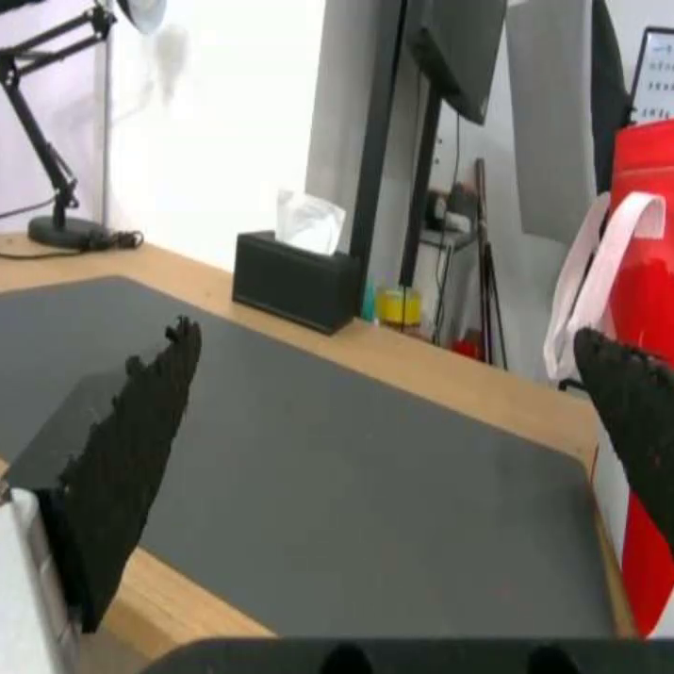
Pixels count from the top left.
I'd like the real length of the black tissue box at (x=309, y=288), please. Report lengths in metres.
0.231

